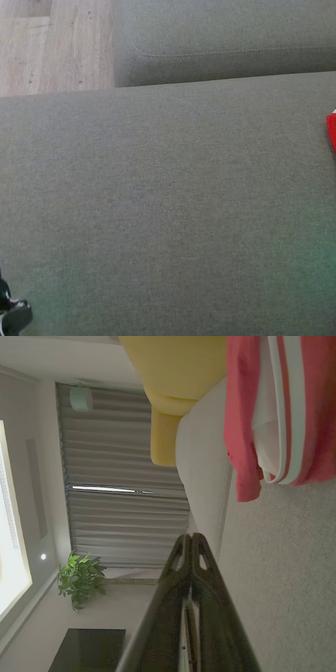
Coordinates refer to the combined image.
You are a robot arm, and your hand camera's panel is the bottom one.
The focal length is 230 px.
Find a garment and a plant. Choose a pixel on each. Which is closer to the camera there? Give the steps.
Garment: pixel (286, 411), depth ≈ 13.8 cm
Plant: pixel (81, 579), depth ≈ 326.6 cm
Comparison: 13.8 < 326.6
Closer to the camera: garment
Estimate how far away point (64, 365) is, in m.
2.107
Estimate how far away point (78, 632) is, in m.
2.806
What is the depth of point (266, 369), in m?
0.143
